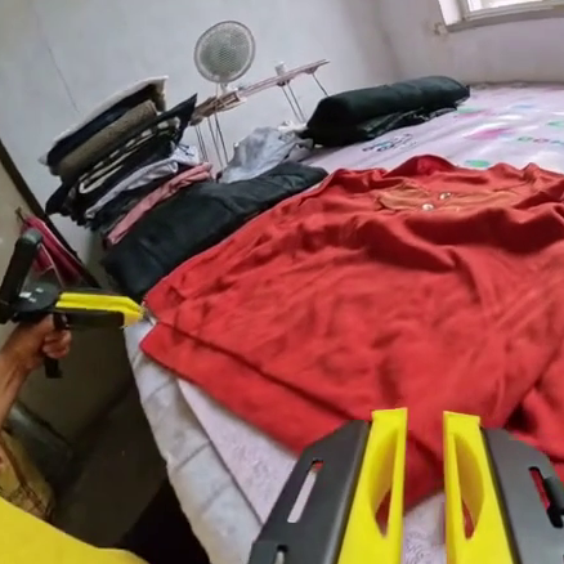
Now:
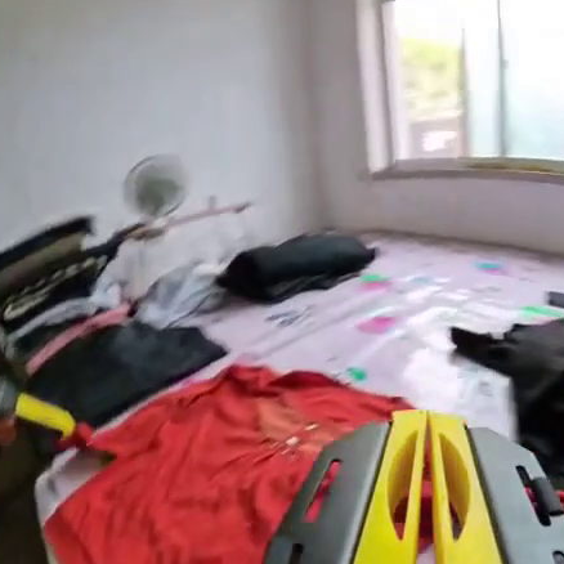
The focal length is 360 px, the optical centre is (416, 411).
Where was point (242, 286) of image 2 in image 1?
[328, 136]
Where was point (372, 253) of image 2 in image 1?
[465, 89]
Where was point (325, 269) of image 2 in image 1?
[417, 104]
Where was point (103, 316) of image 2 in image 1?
[187, 173]
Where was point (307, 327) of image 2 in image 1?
[410, 145]
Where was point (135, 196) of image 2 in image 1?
[205, 60]
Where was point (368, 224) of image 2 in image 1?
[449, 80]
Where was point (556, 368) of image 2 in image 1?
out of view
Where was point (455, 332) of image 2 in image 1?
out of view
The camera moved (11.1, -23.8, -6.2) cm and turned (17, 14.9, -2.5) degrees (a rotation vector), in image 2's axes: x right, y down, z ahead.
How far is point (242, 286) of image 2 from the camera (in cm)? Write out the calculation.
In image 1: (328, 136)
Lens distortion: too large to triangulate
Depth by eye ≈ 143.9 cm
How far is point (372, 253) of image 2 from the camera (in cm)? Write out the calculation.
In image 1: (465, 89)
Lens distortion: too large to triangulate
Depth by eye ≈ 171.7 cm
